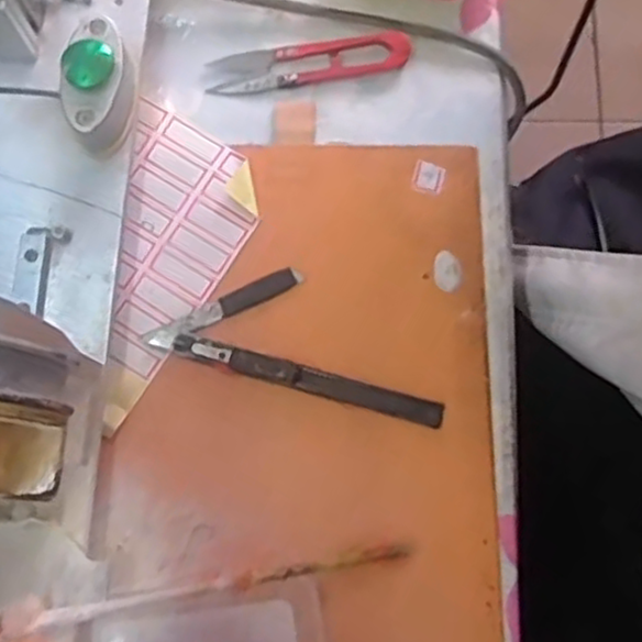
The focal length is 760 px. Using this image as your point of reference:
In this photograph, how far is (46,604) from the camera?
31.1cm

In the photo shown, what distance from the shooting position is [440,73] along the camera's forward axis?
392 mm

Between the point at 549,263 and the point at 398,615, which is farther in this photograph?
the point at 549,263

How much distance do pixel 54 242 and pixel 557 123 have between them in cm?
97.4

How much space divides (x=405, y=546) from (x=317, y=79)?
0.232 metres

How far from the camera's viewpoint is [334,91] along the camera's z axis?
38.9 cm

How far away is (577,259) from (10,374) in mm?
299

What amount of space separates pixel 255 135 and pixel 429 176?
0.090 meters

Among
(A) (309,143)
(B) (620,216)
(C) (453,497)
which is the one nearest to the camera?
(C) (453,497)

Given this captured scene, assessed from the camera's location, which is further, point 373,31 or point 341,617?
point 373,31

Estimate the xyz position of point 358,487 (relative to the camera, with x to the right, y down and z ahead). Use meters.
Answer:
(0.017, 0.075, 0.342)

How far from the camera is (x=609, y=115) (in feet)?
3.702

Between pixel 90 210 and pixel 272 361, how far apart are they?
0.364 ft

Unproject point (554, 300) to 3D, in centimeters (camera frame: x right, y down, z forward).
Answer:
(12.0, -1.1, 39.4)

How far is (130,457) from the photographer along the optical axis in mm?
346

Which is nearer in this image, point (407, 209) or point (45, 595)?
point (45, 595)

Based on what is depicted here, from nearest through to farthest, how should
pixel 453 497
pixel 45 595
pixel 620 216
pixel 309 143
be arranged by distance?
1. pixel 45 595
2. pixel 453 497
3. pixel 309 143
4. pixel 620 216

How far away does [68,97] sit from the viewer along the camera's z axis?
1.101 ft

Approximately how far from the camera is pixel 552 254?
40.9 cm

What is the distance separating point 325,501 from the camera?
33.9cm

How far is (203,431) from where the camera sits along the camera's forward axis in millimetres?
347

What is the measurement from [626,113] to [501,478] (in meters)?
0.934

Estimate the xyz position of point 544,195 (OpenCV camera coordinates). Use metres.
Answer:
(0.158, -0.089, 0.540)
